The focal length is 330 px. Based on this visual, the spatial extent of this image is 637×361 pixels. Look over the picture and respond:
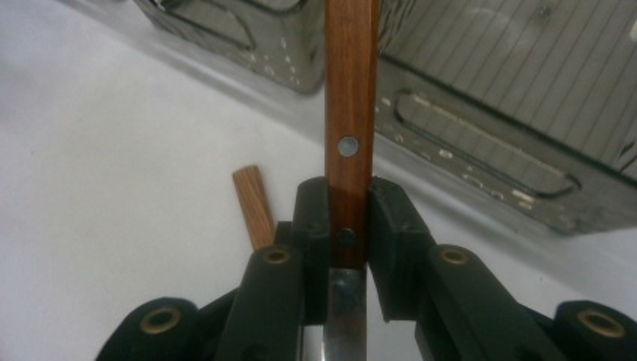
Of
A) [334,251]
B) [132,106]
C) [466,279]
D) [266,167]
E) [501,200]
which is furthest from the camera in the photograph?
[132,106]

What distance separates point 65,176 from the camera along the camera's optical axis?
0.226 metres

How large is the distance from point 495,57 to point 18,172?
0.337 metres

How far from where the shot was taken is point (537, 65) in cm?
20.5

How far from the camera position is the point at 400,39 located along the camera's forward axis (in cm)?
22.0

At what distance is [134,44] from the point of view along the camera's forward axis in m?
0.250

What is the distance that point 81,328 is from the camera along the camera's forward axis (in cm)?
19.6

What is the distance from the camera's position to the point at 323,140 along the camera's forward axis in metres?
0.210

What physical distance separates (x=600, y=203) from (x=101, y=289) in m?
0.265

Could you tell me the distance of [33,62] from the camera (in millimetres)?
257

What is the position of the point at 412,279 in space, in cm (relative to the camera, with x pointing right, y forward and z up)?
(2.1, 7.2, -2.2)

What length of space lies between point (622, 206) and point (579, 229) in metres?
0.040

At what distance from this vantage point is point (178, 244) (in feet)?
0.667

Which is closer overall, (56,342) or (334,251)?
(334,251)

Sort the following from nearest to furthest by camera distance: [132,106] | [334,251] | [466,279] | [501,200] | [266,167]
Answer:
1. [466,279]
2. [334,251]
3. [501,200]
4. [266,167]
5. [132,106]

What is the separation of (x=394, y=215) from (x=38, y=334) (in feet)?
0.794

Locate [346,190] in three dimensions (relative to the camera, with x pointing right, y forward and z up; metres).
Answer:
(0.007, 0.082, -0.002)

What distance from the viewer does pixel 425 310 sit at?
0.070m

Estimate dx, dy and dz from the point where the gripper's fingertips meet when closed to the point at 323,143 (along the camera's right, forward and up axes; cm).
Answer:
(-0.5, 9.7, 3.0)

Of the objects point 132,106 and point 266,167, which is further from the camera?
point 132,106

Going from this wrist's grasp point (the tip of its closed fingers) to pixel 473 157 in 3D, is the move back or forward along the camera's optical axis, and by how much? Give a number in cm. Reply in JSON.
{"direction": "forward", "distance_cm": 4.9}

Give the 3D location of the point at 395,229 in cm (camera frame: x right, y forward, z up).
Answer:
(1.7, 7.0, -1.1)

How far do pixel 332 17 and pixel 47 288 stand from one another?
24.3cm

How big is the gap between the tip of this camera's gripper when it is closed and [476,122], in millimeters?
67

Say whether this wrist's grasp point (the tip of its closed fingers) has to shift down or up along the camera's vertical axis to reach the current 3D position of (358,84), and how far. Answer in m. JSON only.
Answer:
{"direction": "up", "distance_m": 0.029}

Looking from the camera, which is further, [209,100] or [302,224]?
[209,100]

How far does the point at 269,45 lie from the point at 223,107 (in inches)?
2.57
